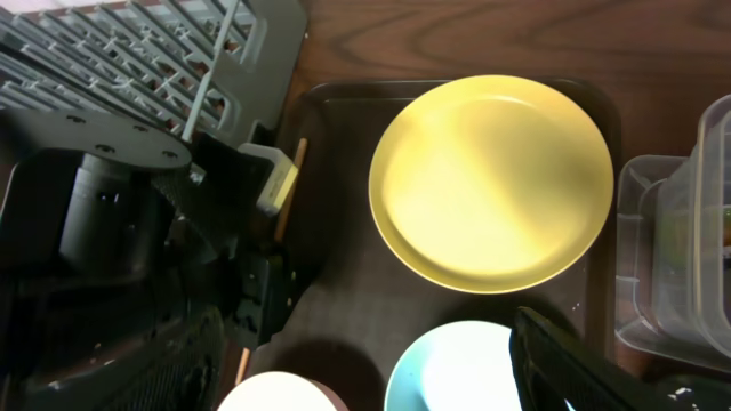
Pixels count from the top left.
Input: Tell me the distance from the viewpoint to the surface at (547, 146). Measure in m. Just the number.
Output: 0.301
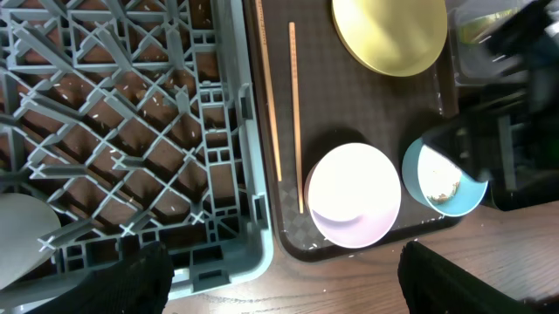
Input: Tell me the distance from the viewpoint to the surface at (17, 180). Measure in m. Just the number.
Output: 0.260
